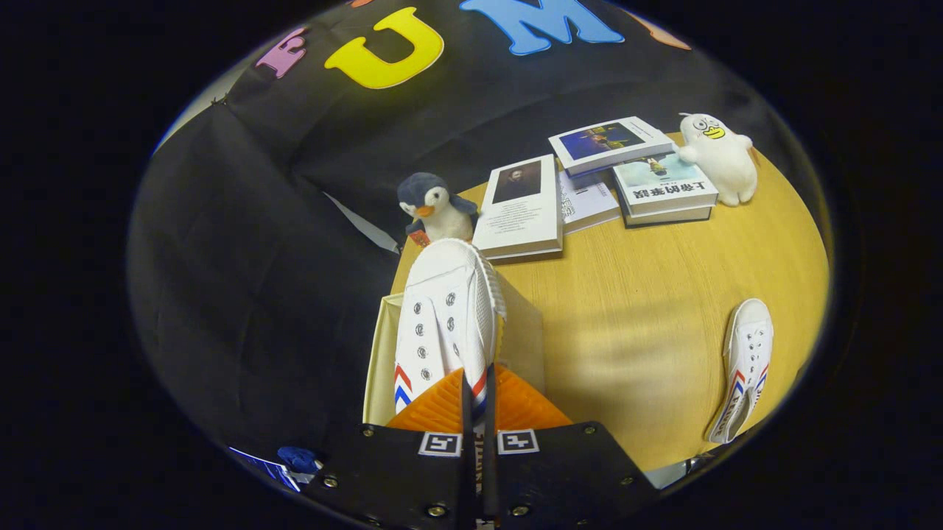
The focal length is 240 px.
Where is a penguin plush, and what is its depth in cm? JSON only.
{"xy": [446, 214], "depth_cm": 47.5}
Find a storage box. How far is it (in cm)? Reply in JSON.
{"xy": [521, 344], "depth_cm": 26.5}
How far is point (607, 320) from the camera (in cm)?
31.3
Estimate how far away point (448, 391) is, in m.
0.107
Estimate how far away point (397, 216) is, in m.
0.952
